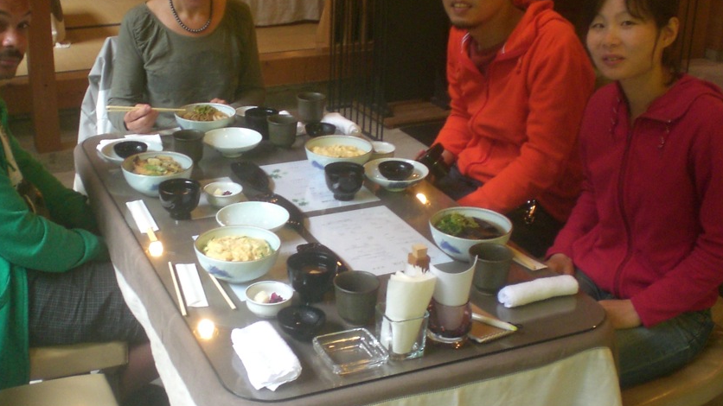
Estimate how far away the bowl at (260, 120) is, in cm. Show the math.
Edges: (248, 108), (268, 139)
True size ≈ 9.6 cm
Apparent size = √((268 - 248)² + (139 - 108)²) = 37 px
Focal length ≈ 950 px
Distance = focal length × true size / apparent size = 950 × 9.6 / 37 = 246.5 cm
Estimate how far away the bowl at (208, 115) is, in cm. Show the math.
Edges: (174, 114), (235, 114)
True size ≈ 15.8 cm
Apparent size = 235 - 174 = 61 px
Distance = focal length × true size / apparent size = 950 × 15.8 / 61 = 246.1 cm
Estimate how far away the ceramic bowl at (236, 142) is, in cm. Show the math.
Edges: (204, 141), (262, 138)
True size ≈ 14.4 cm
Apparent size = √((262 - 204)² + (141 - 138)²) = 58 px
Distance = focal length × true size / apparent size = 950 × 14.4 / 58 = 235.9 cm
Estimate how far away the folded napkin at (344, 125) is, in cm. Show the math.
Edges: (324, 114), (361, 135)
True size ≈ 11.3 cm
Apparent size = √((361 - 324)² + (135 - 114)²) = 43 px
Distance = focal length × true size / apparent size = 950 × 11.3 / 43 = 249.7 cm
